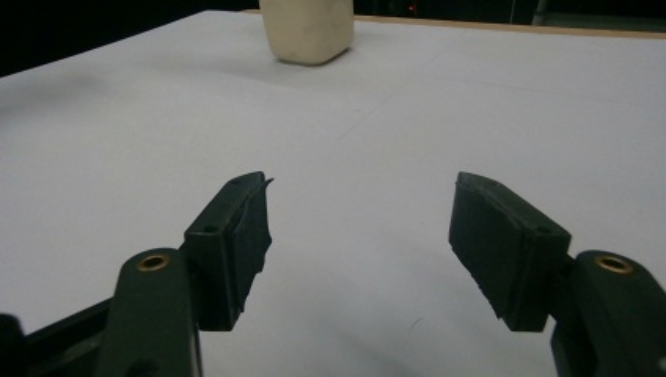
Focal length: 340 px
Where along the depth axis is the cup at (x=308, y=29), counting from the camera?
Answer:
0.338 metres
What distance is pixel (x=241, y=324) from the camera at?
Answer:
0.147 metres
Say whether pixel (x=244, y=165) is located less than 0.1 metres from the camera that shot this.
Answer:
no
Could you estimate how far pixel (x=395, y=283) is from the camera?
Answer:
0.154 metres
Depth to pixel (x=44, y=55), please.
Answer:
0.615 metres
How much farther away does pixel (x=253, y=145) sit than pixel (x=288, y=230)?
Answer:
0.072 metres
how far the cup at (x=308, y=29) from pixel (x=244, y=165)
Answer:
0.179 metres
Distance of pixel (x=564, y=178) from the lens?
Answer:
0.193 metres
